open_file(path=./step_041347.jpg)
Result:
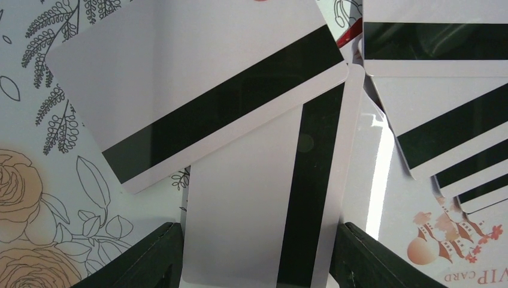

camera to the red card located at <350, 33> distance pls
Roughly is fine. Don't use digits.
ninety millimetres

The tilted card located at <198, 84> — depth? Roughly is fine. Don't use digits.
eighty-five millimetres

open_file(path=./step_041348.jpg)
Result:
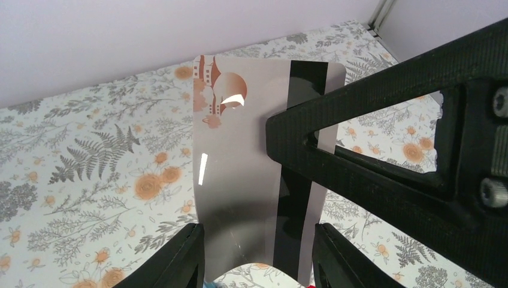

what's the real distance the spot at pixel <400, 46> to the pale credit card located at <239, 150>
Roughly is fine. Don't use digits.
seven hundred sixty-one millimetres

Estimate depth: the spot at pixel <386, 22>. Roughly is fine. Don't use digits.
seven hundred sixteen millimetres

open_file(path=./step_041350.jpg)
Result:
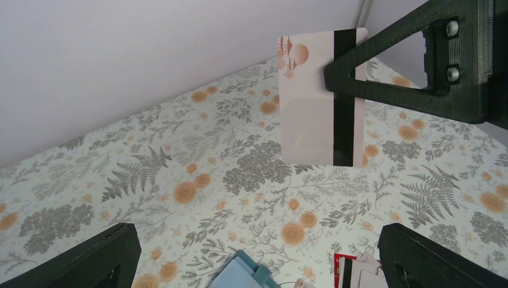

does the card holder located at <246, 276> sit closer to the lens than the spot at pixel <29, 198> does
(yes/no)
yes

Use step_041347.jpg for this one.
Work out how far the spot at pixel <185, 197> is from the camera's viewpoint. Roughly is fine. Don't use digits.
ninety-six millimetres

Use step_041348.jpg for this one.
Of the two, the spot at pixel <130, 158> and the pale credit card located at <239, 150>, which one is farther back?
the spot at pixel <130, 158>

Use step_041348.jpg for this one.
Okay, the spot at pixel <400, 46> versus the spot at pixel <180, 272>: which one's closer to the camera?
the spot at pixel <180, 272>

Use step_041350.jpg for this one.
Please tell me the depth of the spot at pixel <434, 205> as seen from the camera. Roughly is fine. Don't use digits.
four hundred eighty-five millimetres

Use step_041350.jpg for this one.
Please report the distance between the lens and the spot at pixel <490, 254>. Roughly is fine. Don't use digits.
four hundred thirty-two millimetres

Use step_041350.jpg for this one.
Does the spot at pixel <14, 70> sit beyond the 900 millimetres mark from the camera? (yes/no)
no

